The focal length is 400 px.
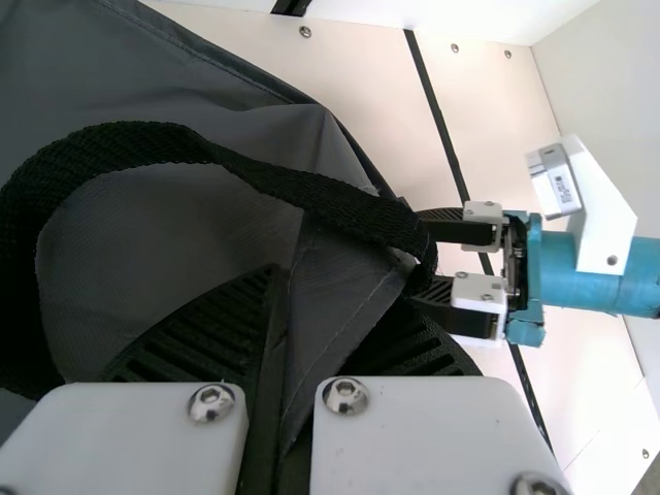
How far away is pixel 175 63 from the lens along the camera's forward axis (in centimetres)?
30.1

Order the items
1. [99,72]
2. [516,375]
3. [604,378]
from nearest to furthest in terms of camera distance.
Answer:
[99,72], [516,375], [604,378]

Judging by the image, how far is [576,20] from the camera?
63.9cm

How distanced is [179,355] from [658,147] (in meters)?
0.727

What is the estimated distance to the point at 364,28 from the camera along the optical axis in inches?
19.06

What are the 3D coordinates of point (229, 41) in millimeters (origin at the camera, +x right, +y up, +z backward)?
(-96, 190, -382)

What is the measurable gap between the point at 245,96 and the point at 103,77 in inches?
3.94

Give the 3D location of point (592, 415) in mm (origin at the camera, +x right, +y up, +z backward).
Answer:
(361, -239, -548)

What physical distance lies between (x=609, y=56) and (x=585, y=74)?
0.038 m

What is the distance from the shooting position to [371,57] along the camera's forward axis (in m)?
0.480

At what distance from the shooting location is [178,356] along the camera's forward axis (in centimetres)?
8.5

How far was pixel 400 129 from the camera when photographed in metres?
0.478

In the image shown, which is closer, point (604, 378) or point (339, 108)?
point (339, 108)

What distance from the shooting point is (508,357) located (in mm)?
487

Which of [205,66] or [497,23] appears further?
[497,23]

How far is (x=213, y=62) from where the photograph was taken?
0.314 m

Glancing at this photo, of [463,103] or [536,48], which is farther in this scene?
[536,48]

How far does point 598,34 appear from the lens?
2.029ft

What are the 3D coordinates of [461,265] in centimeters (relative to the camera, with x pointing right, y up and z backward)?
(15.6, -2.9, -47.7)

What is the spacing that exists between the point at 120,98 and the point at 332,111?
0.217 meters

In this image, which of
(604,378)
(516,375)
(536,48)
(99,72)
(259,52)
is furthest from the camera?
(536,48)

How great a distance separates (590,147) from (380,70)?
402 mm

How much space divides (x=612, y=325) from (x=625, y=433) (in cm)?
15.5
